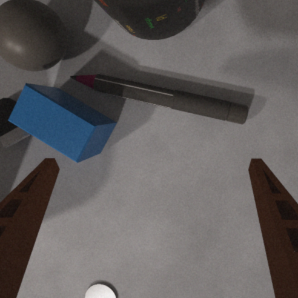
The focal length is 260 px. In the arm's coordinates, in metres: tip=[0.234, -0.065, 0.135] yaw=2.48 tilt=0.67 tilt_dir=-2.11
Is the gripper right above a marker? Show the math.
Marker: at (166, 97)
Going straight down, the gripper lands at: (171, 143)
Gap right in the picture ≈ -0.002 m
Gap up in the picture ≈ 0.030 m
Picture right, in the arm's axes = (cos(yaw), sin(yaw)) = (cos(2.48), sin(2.48)) = (-0.789, 0.614)
Picture up, in the arm's axes = (-sin(yaw), cos(yaw)) = (-0.614, -0.789)
Move = gap right × picture right + gap up × picture up = -0.002 × (-0.789, 0.614) + 0.030 × (-0.614, -0.789) = (-0.017, -0.025) m
Goal = tip + move = (0.234, -0.065) + (-0.017, -0.025) = (0.217, -0.090) m
Distance to move = √((-0.017)² + (-0.025)²) = 0.030 m
Lined up (within 0.02 m)? 0.030 ≥ 0.02, so no
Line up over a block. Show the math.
Block: at (62, 122)
Going straight down, the gripper lands at: (171, 143)
Gap right in the picture ≈ -0.059 m
Gap up in the picture ≈ 0.017 m
Picture right, in the arm's axes = (cos(yaw), sin(yaw)) = (cos(2.48), sin(2.48)) = (-0.789, 0.614)
Picture up, in the arm's axes = (-sin(yaw), cos(yaw)) = (-0.614, -0.789)
Move = gap right × picture right + gap up × picture up = -0.059 × (-0.789, 0.614) + 0.017 × (-0.614, -0.789) = (0.036, -0.050) m
Goal = tip + move = (0.234, -0.065) + (0.036, -0.050) = (0.270, -0.115) m
Distance to move = √(0.036² + (-0.050)²) = 0.062 m
Lined up to begin with (within 0.02 m)? 0.062 ≥ 0.02, so no
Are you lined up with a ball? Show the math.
Ball: at (30, 35)
Going straight down, the gripper lands at: (171, 143)
Gap right in the picture ≈ -0.073 m
Gap up in the picture ≈ 0.065 m
Picture right, in the arm's axes = (cos(yaw), sin(yaw)) = (cos(2.48), sin(2.48)) = (-0.789, 0.614)
Picture up, in the arm's axes = (-sin(yaw), cos(yaw)) = (-0.614, -0.789)
Move = gap right × picture right + gap up × picture up = -0.073 × (-0.789, 0.614) + 0.065 × (-0.614, -0.789) = (0.018, -0.096) m
Goal = tip + move = (0.234, -0.065) + (0.018, -0.096) = (0.252, -0.161) m
Distance to move = √(0.018² + (-0.096)²) = 0.098 m
Lined up (within 0.02 m)? 0.098 ≥ 0.02, so no
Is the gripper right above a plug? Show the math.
Plug: at (8, 128)
Going straight down, the gripper lands at: (171, 143)
Gap right in the picture ≈ -0.113 m
Gap up in the picture ≈ 0.011 m
Picture right, in the arm's axes = (cos(yaw), sin(yaw)) = (cos(2.48), sin(2.48)) = (-0.789, 0.614)
Picture up, in the arm's axes = (-sin(yaw), cos(yaw)) = (-0.614, -0.789)
Move = gap right × picture right + gap up × picture up = -0.113 × (-0.789, 0.614) + 0.011 × (-0.614, -0.789) = (0.082, -0.078) m
Goal = tip + move = (0.234, -0.065) + (0.082, -0.078) = (0.316, -0.143) m
Distance to move = √(0.082² + (-0.078)²) = 0.113 m
Lined up (within 0.02 m)? 0.113 ≥ 0.02, so no
